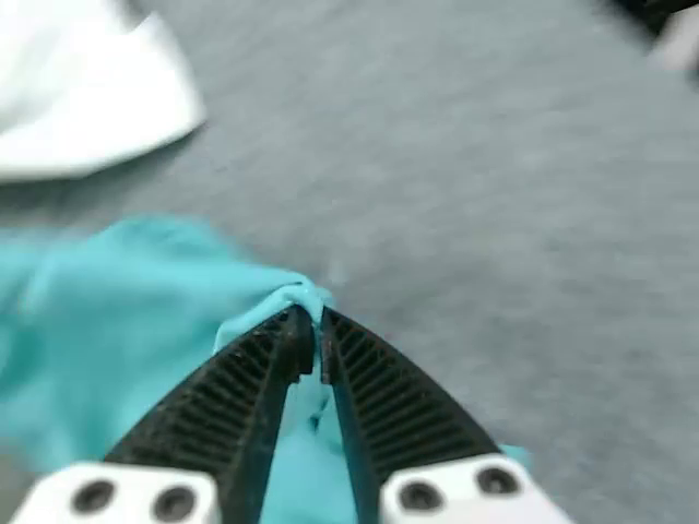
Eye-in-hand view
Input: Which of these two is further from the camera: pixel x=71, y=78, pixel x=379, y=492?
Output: pixel x=71, y=78
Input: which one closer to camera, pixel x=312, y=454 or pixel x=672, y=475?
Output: pixel x=312, y=454
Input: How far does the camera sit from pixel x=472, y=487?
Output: ~74 millimeters
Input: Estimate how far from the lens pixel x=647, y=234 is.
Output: ~313 millimeters
